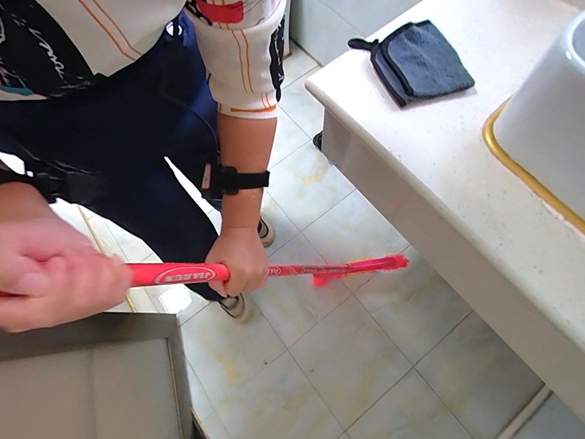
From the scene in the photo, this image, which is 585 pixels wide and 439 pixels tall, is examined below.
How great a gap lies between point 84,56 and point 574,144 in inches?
18.90

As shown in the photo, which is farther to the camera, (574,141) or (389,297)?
(389,297)

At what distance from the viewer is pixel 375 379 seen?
93.9 centimetres

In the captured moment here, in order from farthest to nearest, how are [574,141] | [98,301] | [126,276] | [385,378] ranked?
[385,378], [574,141], [126,276], [98,301]

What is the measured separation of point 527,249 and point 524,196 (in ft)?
0.217

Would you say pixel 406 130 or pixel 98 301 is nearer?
pixel 98 301

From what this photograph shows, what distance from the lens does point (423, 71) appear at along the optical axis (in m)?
0.397

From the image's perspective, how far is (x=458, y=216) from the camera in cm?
34.3

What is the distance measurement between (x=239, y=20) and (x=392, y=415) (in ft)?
3.556

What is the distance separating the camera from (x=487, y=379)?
0.873 metres

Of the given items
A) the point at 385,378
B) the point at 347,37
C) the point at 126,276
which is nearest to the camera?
the point at 126,276

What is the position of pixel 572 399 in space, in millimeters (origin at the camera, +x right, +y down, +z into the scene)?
(403, 259, 418)

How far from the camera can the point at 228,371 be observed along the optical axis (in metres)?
0.986

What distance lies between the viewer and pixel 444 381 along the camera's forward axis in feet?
2.991

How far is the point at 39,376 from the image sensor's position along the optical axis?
528 mm

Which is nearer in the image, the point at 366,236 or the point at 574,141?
the point at 574,141

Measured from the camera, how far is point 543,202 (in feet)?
1.125

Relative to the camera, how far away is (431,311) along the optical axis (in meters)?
0.940

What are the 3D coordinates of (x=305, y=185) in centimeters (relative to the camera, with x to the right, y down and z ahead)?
(5.4, -14.1, 121.2)

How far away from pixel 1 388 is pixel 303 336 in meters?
0.748

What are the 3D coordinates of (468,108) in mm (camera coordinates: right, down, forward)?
(233, -147, 386)

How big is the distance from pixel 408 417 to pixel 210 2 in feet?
3.674

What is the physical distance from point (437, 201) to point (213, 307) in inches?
35.51
